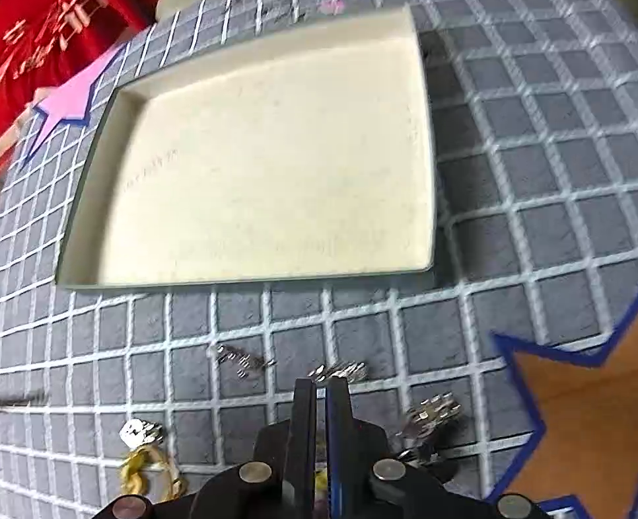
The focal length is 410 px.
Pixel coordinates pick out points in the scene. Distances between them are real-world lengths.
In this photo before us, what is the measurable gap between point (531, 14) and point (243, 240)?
0.979 ft

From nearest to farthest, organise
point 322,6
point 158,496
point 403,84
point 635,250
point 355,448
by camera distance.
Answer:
point 355,448 < point 635,250 < point 158,496 < point 403,84 < point 322,6

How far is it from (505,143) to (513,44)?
0.10m

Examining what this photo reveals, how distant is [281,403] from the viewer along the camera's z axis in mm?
225

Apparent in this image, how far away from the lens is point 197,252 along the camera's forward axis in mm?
277

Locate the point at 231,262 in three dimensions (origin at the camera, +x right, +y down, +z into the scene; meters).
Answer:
(-0.058, 0.001, 0.265)

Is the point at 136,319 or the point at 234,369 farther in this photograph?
the point at 136,319

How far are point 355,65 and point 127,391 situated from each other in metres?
0.30

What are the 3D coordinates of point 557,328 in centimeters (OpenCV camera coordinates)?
(12.8, 3.5, 18.8)

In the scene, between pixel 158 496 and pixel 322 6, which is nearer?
pixel 158 496

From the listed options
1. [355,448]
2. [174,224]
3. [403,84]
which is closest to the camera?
[355,448]

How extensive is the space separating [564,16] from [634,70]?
7.7cm

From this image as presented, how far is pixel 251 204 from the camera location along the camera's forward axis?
0.28 m

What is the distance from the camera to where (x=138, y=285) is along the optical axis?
249 mm

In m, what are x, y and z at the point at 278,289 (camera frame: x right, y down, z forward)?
(-0.024, 0.018, 0.242)

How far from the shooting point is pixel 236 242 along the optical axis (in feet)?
0.88

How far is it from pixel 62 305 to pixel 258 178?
22.2 centimetres

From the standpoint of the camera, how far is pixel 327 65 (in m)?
0.30

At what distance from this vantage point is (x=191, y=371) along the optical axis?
252 millimetres

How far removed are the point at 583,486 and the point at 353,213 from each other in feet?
0.68

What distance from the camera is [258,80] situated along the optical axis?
318 mm

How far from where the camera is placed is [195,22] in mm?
401

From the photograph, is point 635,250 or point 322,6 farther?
point 322,6
